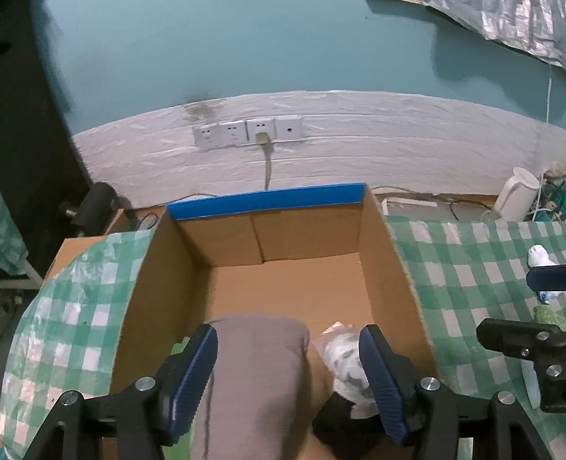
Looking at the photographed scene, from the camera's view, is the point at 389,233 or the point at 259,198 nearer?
the point at 389,233

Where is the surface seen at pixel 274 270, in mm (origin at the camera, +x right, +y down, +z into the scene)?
(-11, 51, 353)

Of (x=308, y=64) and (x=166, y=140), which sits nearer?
(x=308, y=64)

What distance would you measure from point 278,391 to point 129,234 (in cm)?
34.7

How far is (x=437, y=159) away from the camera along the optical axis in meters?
0.849

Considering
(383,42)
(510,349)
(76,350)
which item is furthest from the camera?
(383,42)

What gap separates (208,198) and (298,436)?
0.841 feet

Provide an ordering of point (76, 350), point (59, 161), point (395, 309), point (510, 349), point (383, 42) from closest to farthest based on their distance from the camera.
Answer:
point (510, 349) < point (395, 309) < point (76, 350) < point (383, 42) < point (59, 161)

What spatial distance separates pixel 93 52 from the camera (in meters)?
0.581

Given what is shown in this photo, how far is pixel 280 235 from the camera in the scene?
0.330 m

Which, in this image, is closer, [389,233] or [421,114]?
[389,233]

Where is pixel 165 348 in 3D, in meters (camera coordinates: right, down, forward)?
(-0.119, 0.116, 0.245)

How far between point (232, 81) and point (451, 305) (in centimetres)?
74.9

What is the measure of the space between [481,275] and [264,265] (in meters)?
0.306

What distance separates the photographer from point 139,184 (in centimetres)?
95.3

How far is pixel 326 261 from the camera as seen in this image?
0.353m

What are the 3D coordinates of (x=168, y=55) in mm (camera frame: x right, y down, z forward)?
(-322, -503, 635)

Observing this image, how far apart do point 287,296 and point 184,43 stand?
0.725 m

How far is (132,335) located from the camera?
195 mm

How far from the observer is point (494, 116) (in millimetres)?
693

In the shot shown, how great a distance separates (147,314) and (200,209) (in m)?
0.128

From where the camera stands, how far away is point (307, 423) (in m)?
0.213

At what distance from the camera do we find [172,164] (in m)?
0.899
